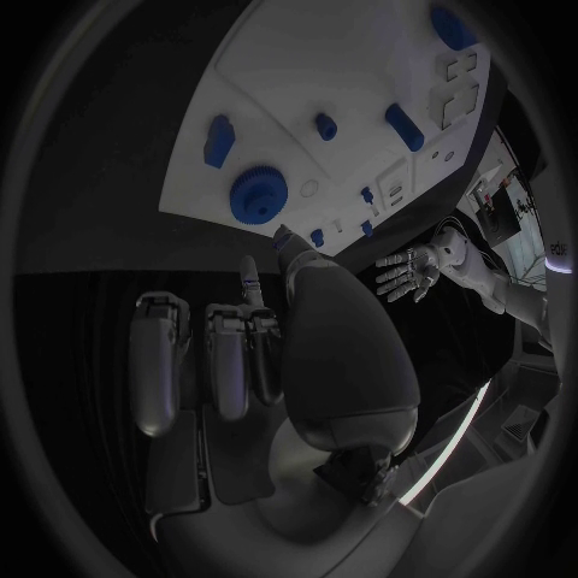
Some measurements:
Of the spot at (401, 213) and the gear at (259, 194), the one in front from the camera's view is the gear at (259, 194).
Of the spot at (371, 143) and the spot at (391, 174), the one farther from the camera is the spot at (391, 174).
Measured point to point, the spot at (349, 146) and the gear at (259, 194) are 9 cm apart.
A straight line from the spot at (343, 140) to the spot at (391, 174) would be 12 cm long.
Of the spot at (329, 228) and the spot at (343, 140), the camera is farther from the spot at (329, 228).
